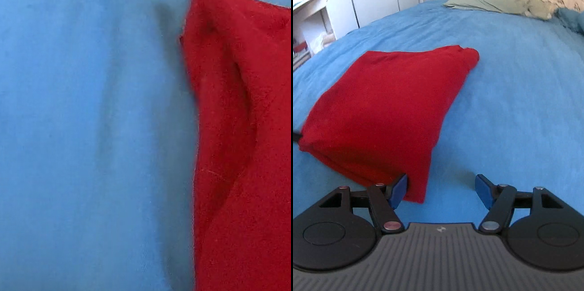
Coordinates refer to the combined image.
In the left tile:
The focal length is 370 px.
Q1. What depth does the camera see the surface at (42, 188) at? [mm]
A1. 155

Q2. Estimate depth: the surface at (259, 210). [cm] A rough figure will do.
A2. 16

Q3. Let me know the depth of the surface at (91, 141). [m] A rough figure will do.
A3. 0.17

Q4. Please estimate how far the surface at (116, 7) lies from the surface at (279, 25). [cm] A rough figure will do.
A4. 12

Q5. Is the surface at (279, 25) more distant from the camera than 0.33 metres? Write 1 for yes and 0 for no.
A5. 0

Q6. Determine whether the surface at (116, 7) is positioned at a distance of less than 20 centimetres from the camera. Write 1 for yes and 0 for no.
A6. 0

